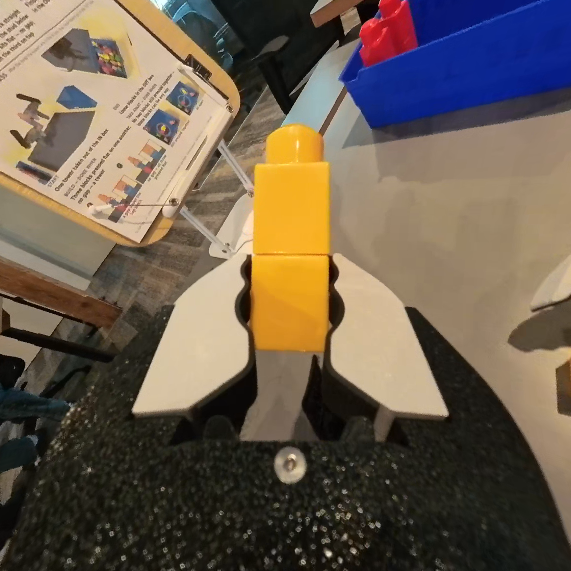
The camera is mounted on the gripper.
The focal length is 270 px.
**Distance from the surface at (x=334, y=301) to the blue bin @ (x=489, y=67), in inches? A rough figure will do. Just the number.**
16

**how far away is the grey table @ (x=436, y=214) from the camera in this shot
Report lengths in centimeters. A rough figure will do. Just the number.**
32

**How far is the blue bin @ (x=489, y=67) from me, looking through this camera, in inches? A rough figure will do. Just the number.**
12

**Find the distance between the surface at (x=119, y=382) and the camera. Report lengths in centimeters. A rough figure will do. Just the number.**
7

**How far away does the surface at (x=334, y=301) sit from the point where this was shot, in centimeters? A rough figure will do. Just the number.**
10

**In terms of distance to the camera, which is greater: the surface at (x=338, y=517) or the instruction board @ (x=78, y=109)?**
instruction board @ (x=78, y=109)

